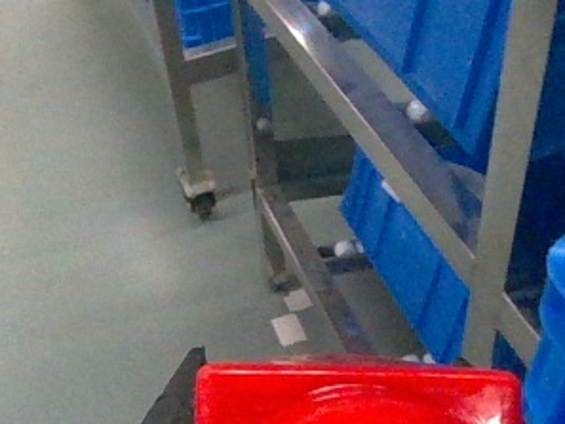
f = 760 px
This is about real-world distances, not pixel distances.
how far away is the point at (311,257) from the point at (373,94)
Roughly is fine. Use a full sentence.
As the crow flies, the point at (373,94) to the point at (311,257) is 46 cm.
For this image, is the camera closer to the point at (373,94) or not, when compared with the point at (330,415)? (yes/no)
No.
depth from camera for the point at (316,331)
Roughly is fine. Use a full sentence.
From the lens, the point at (316,331) is about 140 cm away.
